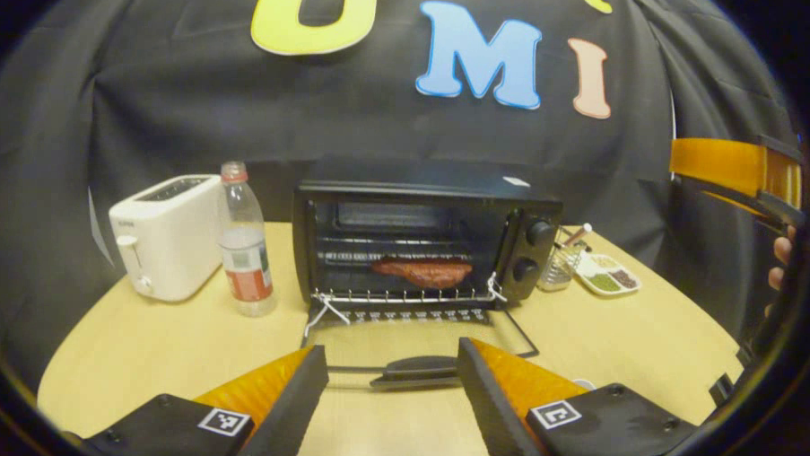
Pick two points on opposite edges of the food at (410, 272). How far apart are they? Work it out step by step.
Real span: about 13.1 cm
Endpoints: (376, 272), (468, 273)
Apparent span = sqrt((468 - 376)^2 + (273 - 272)^2) = 92 px
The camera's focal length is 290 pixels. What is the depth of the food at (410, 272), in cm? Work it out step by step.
Distance = focal length * real span / apparent span = 290 * 13.1 / 92 = 41.3 cm
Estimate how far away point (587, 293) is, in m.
0.443
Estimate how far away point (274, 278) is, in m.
0.488
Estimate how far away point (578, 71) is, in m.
0.619
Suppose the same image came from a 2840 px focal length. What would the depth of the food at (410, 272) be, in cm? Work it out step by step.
Distance = focal length * real span / apparent span = 2840 * 13.1 / 92 = 404.4 cm
